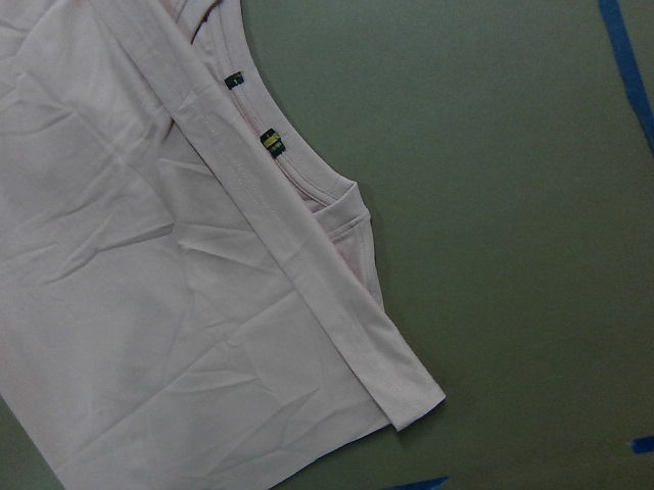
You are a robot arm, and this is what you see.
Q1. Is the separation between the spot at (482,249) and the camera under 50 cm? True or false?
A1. true

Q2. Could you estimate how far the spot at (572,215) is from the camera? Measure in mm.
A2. Somewhere near 288 mm.

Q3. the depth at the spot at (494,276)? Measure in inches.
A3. Somewhere near 11.9 in.

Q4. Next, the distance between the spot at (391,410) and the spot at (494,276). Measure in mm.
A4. Around 117 mm.

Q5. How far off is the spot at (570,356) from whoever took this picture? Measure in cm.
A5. Approximately 29.8 cm.

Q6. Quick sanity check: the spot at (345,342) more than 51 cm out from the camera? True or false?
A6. false

